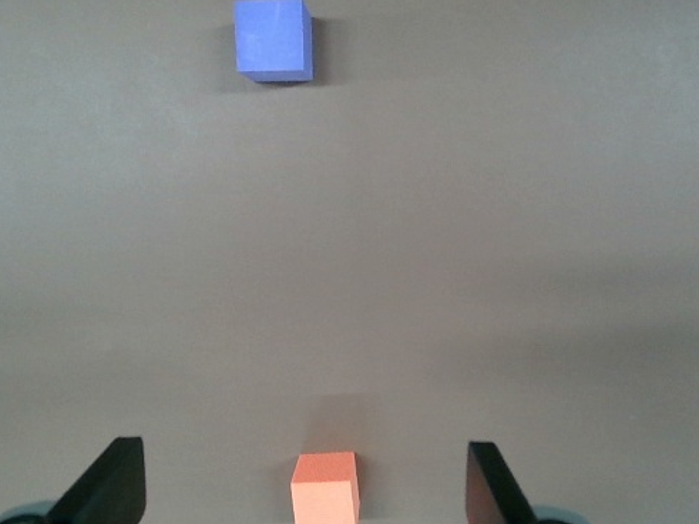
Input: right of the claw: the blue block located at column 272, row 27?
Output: nope
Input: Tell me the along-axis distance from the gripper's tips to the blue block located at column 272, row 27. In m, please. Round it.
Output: The gripper's remaining advance to be level with the blue block located at column 272, row 27 is 0.34 m.
